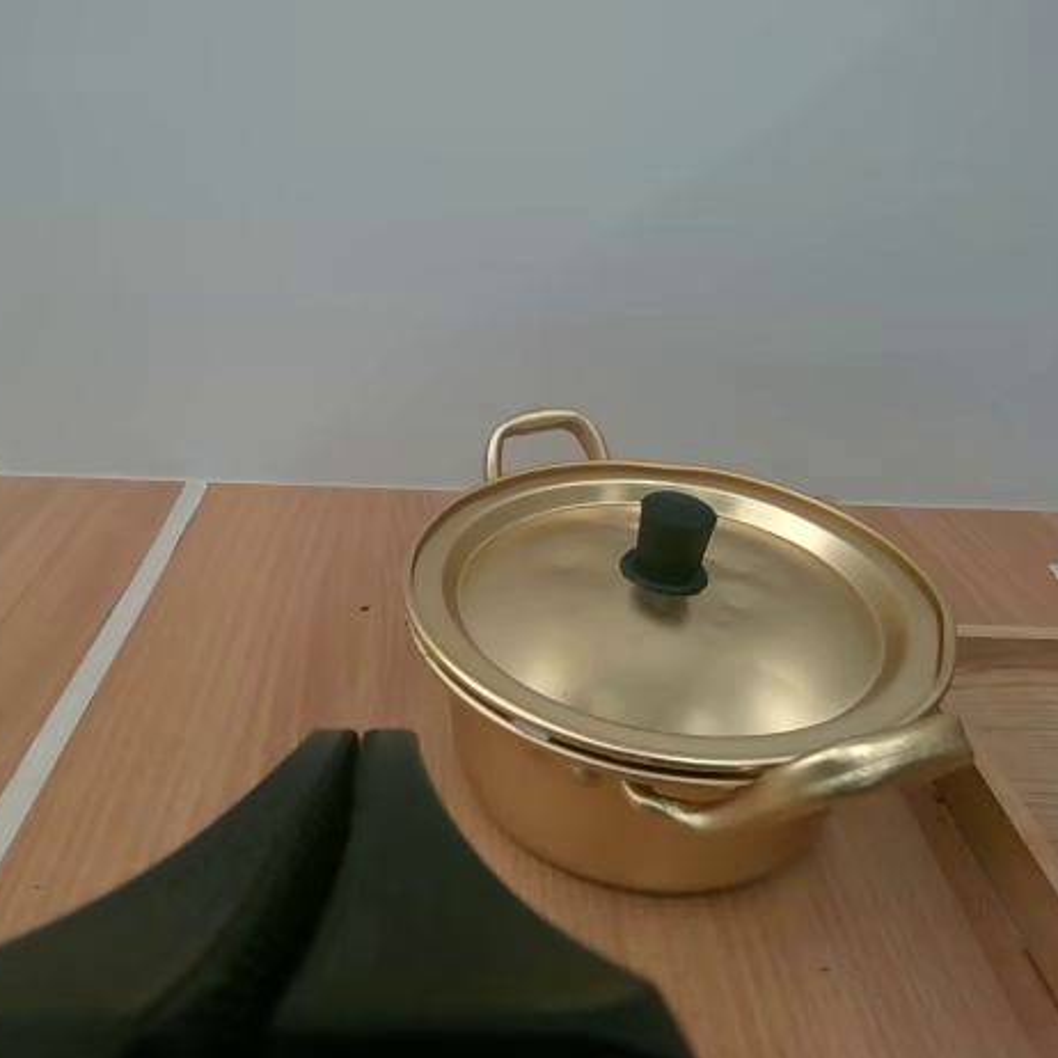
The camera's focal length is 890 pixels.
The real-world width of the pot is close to 15.9 centimetres.
